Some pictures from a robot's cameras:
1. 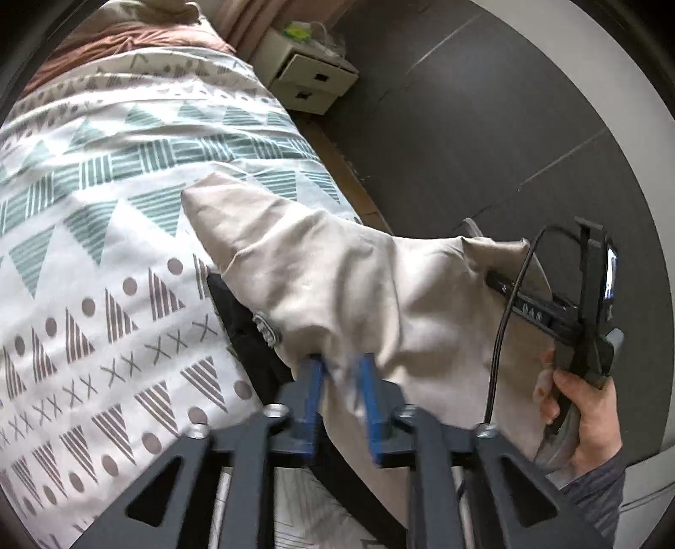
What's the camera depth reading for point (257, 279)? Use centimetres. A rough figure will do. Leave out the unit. 12
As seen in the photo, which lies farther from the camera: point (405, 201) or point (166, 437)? point (405, 201)
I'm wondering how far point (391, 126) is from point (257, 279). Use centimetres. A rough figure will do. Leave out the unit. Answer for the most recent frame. 122
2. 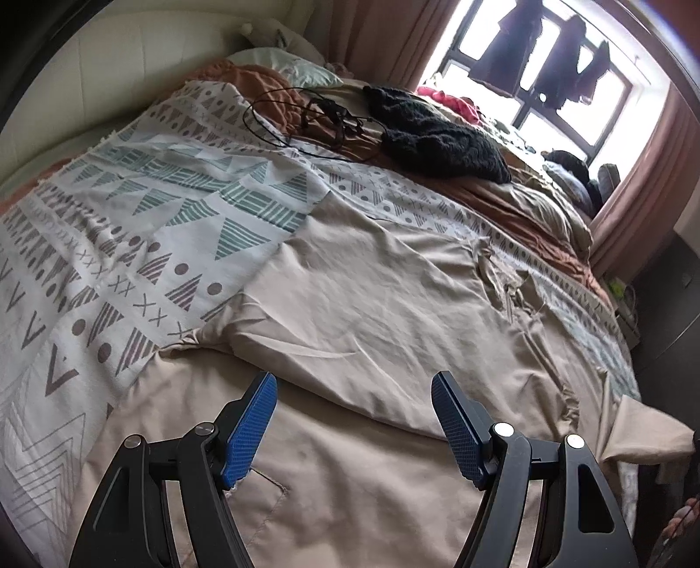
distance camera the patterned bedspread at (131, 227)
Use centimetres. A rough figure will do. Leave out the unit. 24
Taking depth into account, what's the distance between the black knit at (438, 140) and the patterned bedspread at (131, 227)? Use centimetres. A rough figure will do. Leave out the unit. 67
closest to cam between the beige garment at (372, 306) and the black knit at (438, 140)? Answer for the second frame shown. beige garment
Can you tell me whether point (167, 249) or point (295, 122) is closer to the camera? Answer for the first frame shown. point (167, 249)
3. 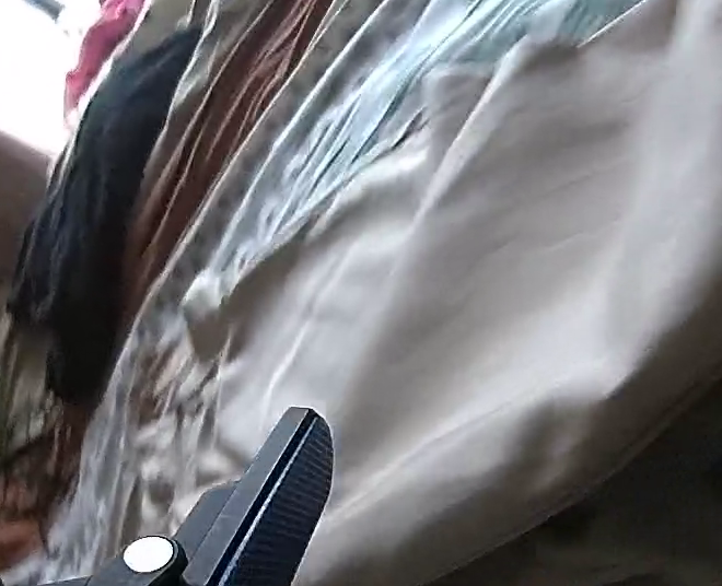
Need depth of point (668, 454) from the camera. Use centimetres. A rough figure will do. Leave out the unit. 16
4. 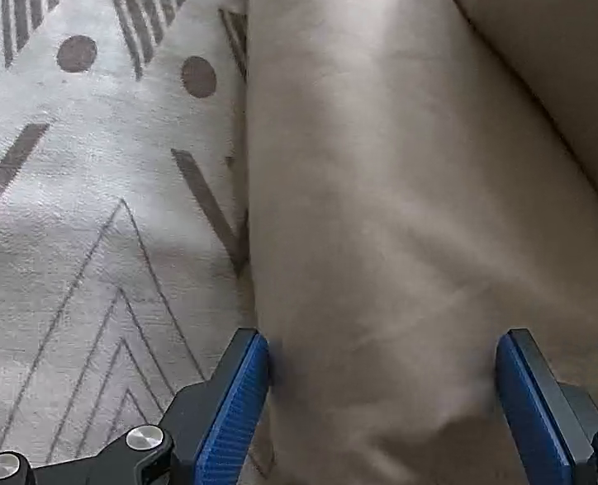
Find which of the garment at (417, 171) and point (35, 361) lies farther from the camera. garment at (417, 171)
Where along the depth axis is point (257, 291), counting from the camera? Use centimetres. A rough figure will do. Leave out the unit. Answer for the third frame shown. 47
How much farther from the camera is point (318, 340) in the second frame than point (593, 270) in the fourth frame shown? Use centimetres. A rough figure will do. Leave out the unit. 9
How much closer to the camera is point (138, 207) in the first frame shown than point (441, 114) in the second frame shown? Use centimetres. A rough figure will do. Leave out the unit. 81
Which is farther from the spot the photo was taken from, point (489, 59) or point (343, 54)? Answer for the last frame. point (489, 59)
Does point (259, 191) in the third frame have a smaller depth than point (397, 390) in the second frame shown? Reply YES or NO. NO
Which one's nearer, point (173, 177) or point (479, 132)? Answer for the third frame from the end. point (173, 177)
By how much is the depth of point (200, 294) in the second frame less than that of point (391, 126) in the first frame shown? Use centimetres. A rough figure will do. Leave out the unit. 79
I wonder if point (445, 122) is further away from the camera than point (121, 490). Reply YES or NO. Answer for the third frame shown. NO
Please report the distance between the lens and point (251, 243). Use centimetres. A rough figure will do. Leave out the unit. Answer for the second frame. 30
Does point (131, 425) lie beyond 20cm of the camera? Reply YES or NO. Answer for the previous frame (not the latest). YES
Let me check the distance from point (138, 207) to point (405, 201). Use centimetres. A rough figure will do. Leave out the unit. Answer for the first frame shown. 113
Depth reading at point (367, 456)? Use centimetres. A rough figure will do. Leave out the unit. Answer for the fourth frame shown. 11
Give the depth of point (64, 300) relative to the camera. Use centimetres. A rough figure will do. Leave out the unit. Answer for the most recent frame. 12
